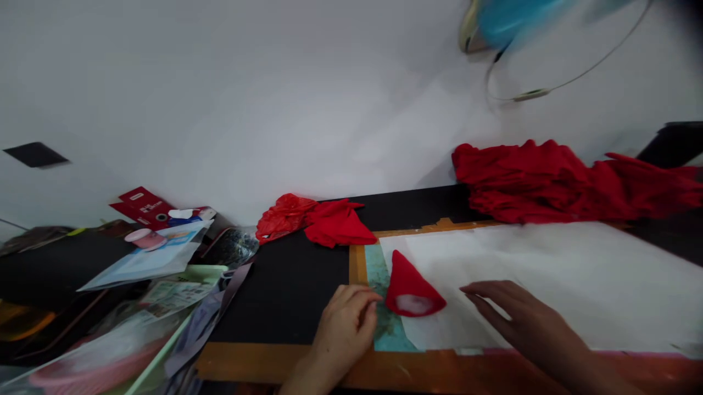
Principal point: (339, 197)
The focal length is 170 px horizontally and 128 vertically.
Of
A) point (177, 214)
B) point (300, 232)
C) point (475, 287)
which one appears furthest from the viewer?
point (177, 214)

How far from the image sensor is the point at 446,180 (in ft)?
2.123

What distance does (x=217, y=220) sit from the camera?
0.886 meters

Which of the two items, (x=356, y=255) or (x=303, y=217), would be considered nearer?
(x=356, y=255)

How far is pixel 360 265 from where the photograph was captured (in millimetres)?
425

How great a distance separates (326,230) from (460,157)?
50.9cm

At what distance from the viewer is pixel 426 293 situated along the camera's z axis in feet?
1.022

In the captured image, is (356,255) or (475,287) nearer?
(475,287)

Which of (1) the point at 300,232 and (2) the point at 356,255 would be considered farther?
(1) the point at 300,232

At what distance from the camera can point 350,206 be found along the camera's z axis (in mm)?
588

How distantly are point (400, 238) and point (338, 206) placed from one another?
23.4 cm

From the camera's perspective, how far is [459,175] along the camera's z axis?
21.79 inches

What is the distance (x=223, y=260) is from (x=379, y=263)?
2.488ft

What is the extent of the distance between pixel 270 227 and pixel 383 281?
16.44 inches

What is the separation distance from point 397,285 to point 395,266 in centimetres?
5.5

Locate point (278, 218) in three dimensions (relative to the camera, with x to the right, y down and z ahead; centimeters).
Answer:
(-22.0, 10.0, 62.2)

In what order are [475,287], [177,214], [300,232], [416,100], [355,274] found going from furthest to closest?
1. [177,214]
2. [300,232]
3. [416,100]
4. [355,274]
5. [475,287]

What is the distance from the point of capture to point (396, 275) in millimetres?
350

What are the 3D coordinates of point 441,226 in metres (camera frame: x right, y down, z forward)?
(0.288, 0.110, 0.488)

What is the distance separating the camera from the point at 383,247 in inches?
17.97

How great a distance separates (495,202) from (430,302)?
13.22 inches

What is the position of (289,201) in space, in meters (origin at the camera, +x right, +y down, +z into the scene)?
(-0.190, 0.020, 0.646)

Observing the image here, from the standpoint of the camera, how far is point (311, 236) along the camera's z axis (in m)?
0.502
